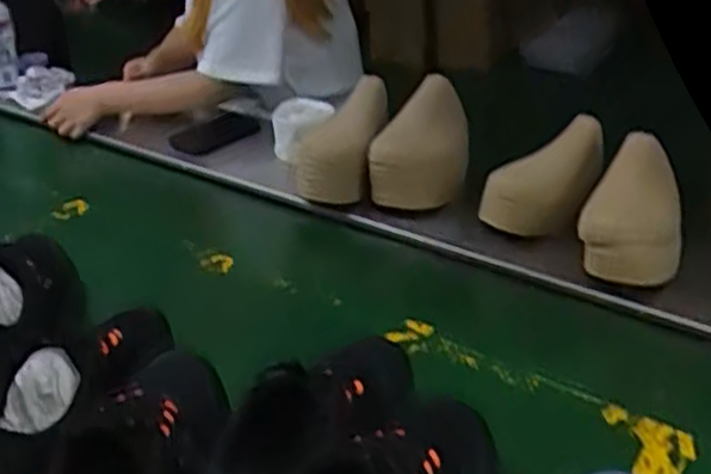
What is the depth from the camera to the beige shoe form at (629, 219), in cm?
100.1
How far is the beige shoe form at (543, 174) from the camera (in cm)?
110.6
